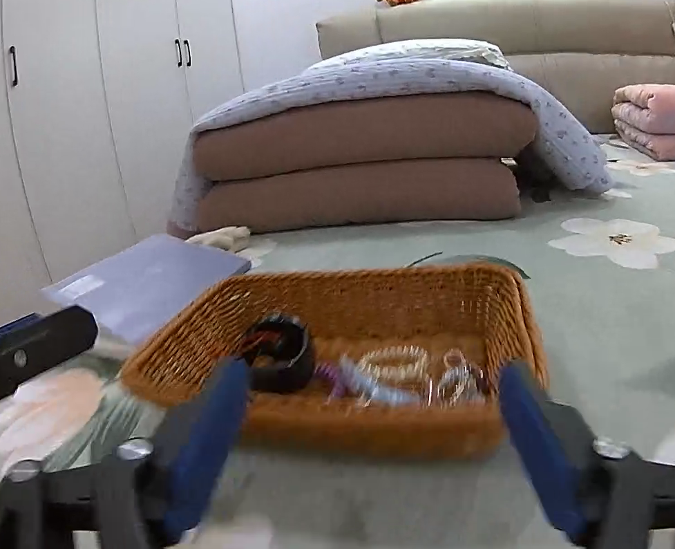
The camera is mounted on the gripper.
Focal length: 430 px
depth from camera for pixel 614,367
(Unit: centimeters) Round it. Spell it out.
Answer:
twenty-eight centimetres
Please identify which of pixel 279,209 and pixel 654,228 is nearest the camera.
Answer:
pixel 654,228
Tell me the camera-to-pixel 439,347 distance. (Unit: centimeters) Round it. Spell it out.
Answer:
thirty-four centimetres
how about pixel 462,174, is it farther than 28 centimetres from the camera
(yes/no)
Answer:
yes
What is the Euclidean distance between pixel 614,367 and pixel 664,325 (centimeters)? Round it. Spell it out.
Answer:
nine centimetres
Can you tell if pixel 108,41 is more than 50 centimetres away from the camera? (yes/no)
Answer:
yes
